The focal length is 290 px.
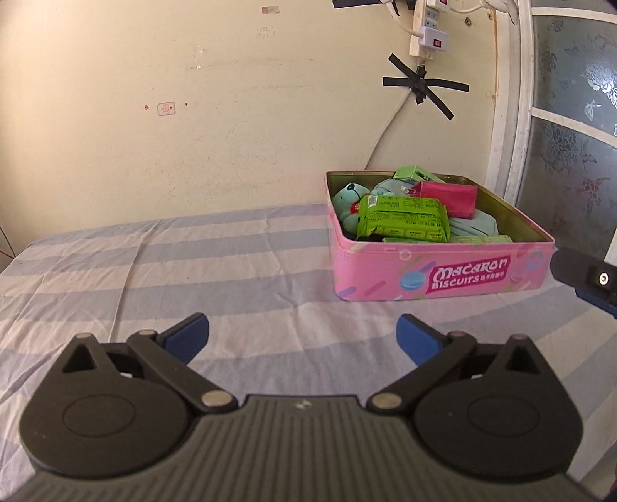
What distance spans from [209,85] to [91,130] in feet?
0.792

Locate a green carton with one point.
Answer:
(417,174)

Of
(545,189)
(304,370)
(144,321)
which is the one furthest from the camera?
(545,189)

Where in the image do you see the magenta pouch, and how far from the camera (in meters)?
[449, 199], 0.373 meters

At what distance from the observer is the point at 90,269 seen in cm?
35.4

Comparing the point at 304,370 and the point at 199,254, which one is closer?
the point at 304,370

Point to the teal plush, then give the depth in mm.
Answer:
[347,197], 420 mm

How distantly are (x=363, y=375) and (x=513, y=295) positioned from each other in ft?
0.742

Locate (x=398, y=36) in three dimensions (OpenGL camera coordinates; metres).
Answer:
(0.187, 0.413, -0.421)

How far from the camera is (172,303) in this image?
0.297m

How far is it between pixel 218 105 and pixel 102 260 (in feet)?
1.052

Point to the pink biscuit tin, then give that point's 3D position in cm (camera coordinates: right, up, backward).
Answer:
(440, 270), at (14.3, -2.1, -27.3)

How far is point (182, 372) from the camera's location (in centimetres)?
7.1

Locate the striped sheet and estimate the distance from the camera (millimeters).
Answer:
(193,270), 352 millimeters

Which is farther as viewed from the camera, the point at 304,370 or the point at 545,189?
the point at 545,189

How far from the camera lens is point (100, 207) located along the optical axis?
0.474 m

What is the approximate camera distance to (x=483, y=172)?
2.006 feet

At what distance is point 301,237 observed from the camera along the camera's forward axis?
1.395ft

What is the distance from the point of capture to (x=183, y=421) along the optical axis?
5.2 centimetres

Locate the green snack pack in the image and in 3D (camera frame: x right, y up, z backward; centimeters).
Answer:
[403,222], at (12.3, 3.4, -33.2)

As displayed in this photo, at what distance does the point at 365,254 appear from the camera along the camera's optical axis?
26.8cm

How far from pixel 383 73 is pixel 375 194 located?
0.851 feet

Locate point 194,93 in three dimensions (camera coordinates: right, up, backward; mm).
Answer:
(-184, 270, -418)
